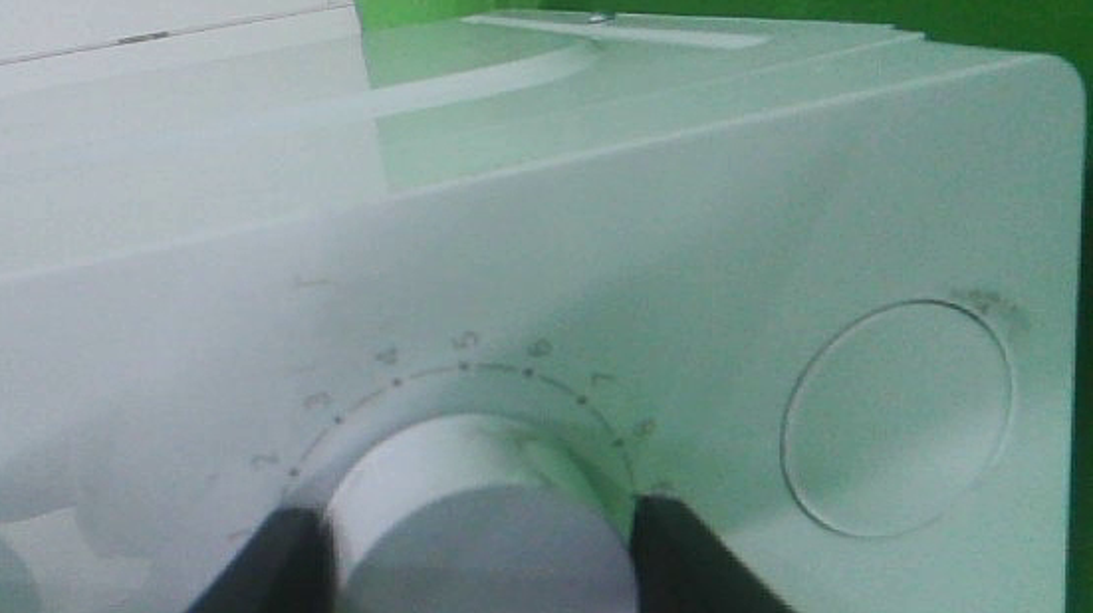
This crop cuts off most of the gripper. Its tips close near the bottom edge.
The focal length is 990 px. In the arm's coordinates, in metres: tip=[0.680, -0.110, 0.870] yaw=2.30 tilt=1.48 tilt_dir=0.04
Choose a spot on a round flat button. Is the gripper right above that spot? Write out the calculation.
Round flat button: at (895, 419)
Spot straight below the gripper: (460, 583)
Offset right in the image ≈ -0.013 m (measured parallel to the ground, though from here the point appears right of the landing spot)
Offset up in the image ≈ -0.003 m
Image right, in the arm's axes = (cos(yaw), sin(yaw)) = (cos(2.30), sin(2.30)) = (-0.666, 0.746)
Image up, in the arm's axes = (-sin(yaw), cos(yaw)) = (-0.746, -0.666)
Move = offset right × image right + offset up × image up = -0.013 × (-0.666, 0.746) + (-0.003) × (-0.746, -0.666) = (0.011, -0.008) m
Target = tip + move = (0.680, -0.110) + (0.011, -0.008) = (0.691, -0.118) m
Distance to move = √(0.011² + (-0.008)²) = 0.014 m
Lined up (within 0.02 m)? 0.014 < 0.02, so yes
